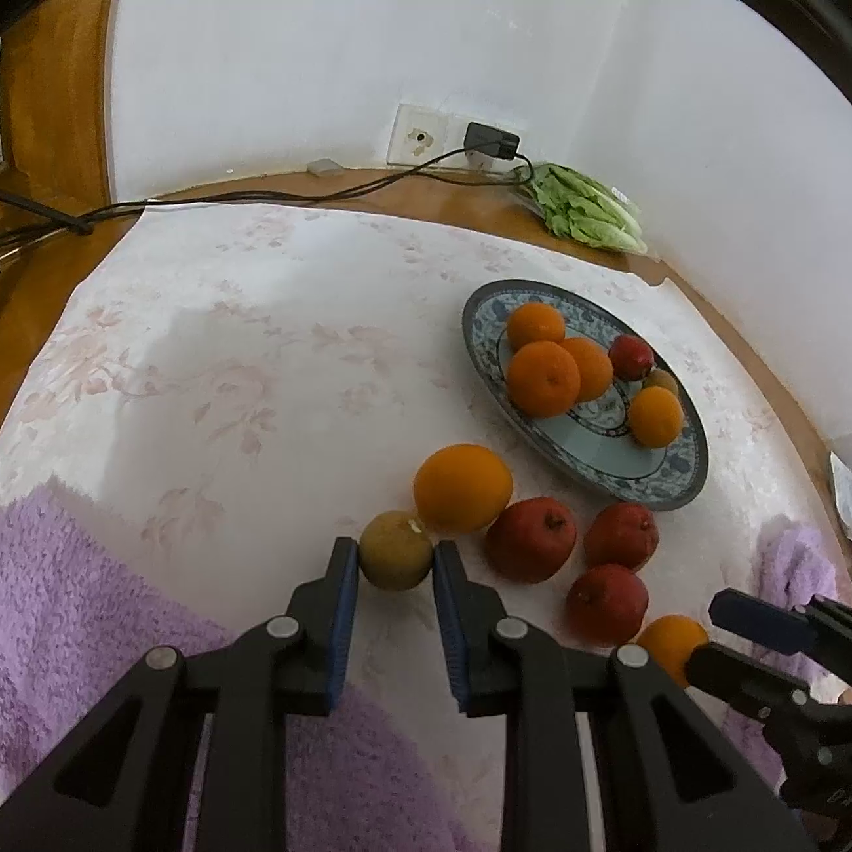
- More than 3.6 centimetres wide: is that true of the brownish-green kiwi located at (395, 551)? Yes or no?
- No.
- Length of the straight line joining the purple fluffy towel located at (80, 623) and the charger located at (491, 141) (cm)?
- I'd say 57.9 centimetres.
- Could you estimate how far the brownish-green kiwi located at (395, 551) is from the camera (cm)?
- Depth: 11.2 centimetres.
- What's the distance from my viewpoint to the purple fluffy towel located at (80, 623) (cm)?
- The purple fluffy towel located at (80, 623) sits about 8.0 centimetres away.
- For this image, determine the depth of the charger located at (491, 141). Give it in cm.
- 39.1 centimetres from the camera.
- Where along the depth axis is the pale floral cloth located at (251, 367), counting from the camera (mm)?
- 174 millimetres from the camera.
